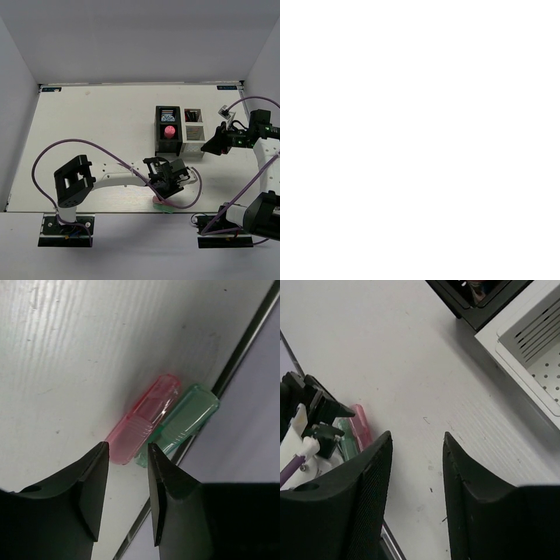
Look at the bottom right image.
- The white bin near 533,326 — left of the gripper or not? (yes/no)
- no
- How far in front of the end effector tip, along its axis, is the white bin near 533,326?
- 0.108 metres or so.
